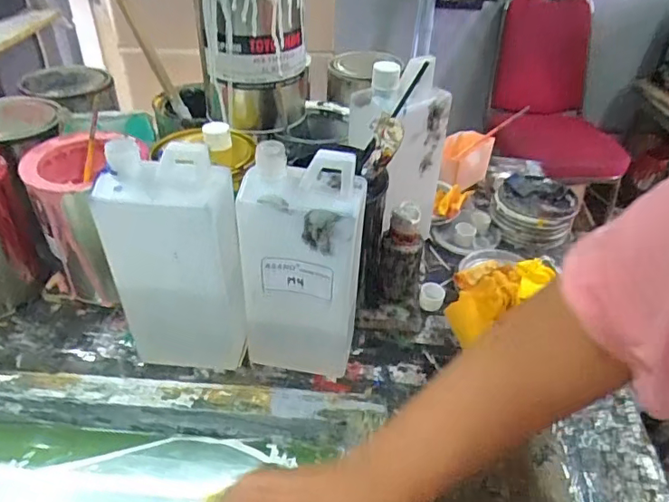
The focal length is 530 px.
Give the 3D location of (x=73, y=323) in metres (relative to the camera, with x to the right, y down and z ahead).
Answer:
(-0.264, 0.073, 0.549)

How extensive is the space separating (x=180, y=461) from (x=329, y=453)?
12.0cm

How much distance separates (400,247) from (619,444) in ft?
0.86

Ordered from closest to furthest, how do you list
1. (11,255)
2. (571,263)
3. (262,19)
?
(571,263)
(262,19)
(11,255)

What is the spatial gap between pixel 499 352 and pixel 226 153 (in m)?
0.32

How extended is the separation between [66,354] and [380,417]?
309 mm

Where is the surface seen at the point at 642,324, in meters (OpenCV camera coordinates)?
(0.186, 0.044, 0.311)

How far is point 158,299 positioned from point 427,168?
30.6cm

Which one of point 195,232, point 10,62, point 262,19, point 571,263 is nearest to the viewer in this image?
point 571,263

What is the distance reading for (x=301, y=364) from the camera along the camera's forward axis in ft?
1.64

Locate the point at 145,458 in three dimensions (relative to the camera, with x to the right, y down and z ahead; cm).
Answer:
(-15.2, 16.7, 43.5)

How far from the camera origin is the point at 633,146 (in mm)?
1922

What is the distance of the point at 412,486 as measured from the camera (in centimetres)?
32.5

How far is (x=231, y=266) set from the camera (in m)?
0.43

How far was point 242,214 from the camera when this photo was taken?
402 mm

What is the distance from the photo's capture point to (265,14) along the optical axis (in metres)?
0.48

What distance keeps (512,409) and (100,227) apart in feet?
1.07

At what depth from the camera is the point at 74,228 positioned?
1.603 feet

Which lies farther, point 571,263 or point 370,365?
point 370,365

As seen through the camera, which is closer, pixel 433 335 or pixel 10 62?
pixel 433 335

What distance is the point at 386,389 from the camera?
0.50m

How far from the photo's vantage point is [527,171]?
2.833 feet
